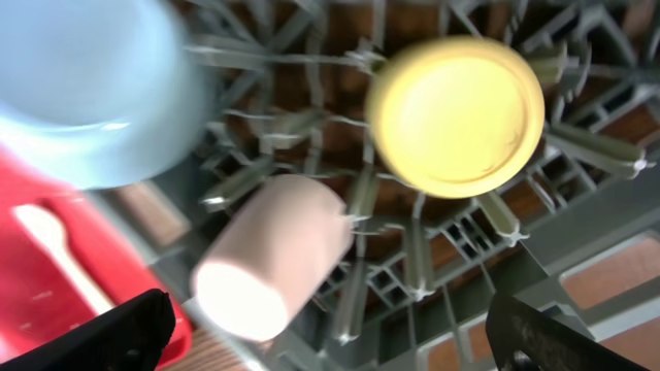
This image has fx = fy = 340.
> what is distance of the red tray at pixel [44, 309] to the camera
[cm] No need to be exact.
37 centimetres.
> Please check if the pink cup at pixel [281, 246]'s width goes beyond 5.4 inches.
No.
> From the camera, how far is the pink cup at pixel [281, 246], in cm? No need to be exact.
18 centimetres.
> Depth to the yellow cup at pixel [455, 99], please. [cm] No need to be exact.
11 centimetres.
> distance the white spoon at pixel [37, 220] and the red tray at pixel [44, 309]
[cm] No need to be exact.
13 centimetres.
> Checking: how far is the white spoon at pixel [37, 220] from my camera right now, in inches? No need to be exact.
13 inches.
